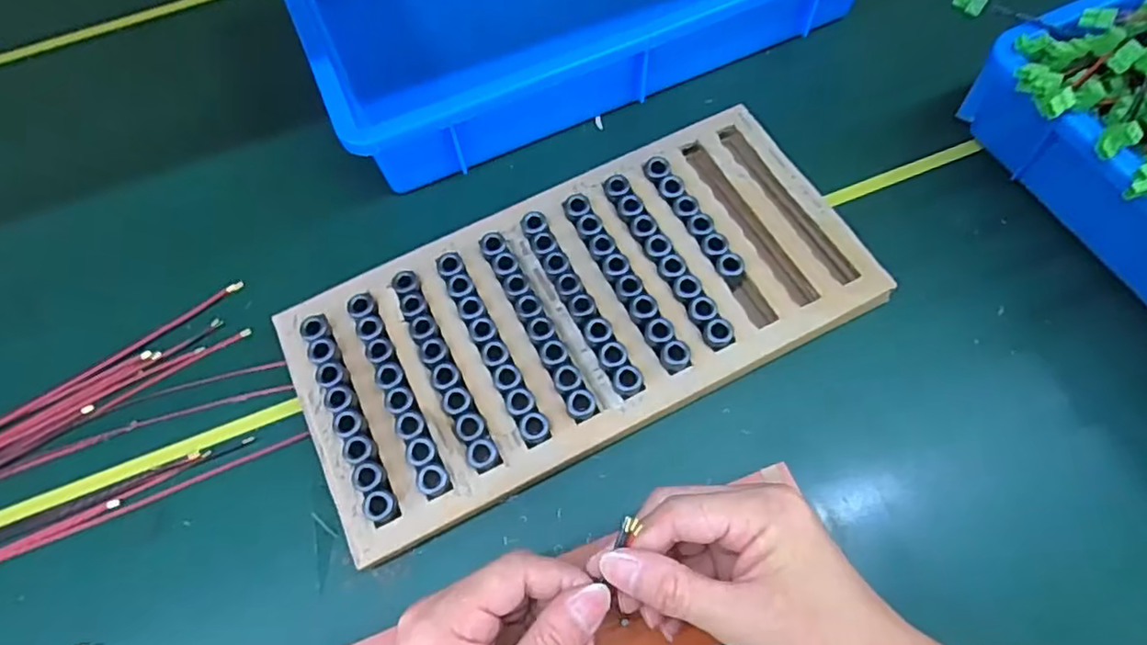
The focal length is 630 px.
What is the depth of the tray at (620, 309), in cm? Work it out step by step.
Opposite edges: (313, 447), (821, 193)
Physical span ≈ 37.2 cm
Span in the image = √((821 - 313)² + (447 - 193)²) = 568 px
Distance = focal length · physical span / span in the image = 630 · 37.2 / 568 = 41.3 cm
